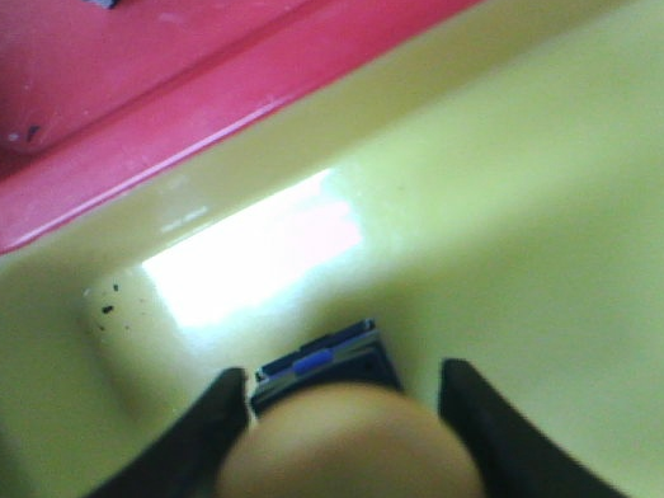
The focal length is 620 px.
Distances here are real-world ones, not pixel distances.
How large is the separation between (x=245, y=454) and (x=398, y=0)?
0.09 m

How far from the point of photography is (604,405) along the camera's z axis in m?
0.15

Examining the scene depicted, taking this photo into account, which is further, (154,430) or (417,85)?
(154,430)

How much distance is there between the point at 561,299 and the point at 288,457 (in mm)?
92

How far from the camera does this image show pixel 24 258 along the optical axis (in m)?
0.14

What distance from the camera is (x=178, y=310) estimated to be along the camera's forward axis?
16.4cm

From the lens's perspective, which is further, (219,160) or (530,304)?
(530,304)

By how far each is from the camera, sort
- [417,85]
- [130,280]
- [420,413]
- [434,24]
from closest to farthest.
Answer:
[420,413] → [434,24] → [417,85] → [130,280]

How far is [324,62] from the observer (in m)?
0.12

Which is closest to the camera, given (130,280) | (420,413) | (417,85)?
(420,413)

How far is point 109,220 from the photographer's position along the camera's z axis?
13.9 centimetres

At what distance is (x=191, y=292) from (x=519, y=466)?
105 millimetres

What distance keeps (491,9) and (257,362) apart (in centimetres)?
10.1

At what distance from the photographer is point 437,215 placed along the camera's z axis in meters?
0.15

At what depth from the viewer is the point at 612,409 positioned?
154mm

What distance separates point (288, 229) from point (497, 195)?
2.05 inches

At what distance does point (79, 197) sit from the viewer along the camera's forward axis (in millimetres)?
130

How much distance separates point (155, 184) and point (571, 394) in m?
0.11

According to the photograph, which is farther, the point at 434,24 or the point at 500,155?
the point at 500,155

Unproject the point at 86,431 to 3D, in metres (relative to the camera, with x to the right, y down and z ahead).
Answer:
(-0.061, 0.045, 0.157)

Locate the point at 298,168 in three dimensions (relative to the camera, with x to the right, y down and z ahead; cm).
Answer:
(-0.8, -2.0, 15.3)

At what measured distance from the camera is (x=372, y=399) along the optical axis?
9.3 centimetres

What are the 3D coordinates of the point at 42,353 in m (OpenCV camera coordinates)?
(-0.070, 0.025, 0.154)
